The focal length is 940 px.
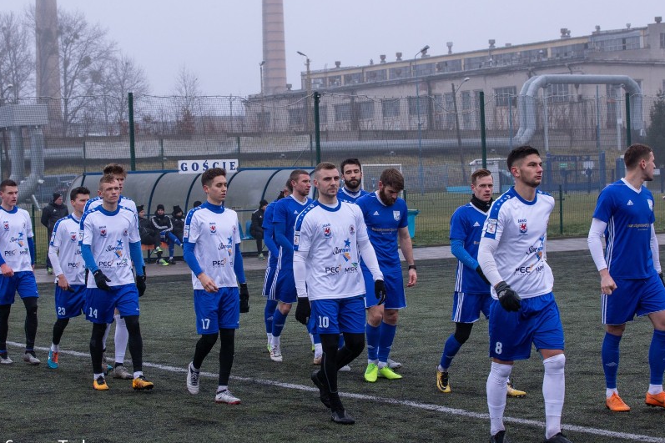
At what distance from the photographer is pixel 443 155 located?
29639 millimetres

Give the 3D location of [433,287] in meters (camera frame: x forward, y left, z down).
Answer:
(16.74, -1.80, 1.18)

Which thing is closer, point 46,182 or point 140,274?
point 140,274

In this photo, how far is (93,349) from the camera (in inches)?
343

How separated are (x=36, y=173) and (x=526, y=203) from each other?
20326 mm

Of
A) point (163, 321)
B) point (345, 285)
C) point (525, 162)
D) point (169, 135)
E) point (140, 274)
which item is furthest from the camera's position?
point (169, 135)

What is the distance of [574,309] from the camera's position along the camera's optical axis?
13.1 m

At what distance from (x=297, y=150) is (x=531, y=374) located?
1655cm

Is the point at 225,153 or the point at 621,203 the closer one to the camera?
the point at 621,203

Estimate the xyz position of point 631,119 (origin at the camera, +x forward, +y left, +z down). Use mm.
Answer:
(28763, -9157, -3120)

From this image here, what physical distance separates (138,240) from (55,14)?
72.8m

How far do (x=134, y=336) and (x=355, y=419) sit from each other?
2.53 metres

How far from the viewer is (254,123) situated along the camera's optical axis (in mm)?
23601

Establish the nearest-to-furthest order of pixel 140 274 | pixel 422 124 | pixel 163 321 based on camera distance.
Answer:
pixel 140 274 → pixel 163 321 → pixel 422 124

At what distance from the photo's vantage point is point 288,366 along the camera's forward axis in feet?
31.3

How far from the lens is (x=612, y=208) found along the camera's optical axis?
7301mm

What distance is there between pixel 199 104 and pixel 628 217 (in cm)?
1637

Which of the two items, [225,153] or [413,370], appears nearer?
[413,370]

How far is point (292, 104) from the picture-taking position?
78.3 feet

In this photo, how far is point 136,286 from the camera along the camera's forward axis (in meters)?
8.90

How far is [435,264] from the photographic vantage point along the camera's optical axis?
2125 cm

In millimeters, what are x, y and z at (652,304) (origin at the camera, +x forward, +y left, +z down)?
(7225, -2470, 643)

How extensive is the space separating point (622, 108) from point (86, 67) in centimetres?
5038
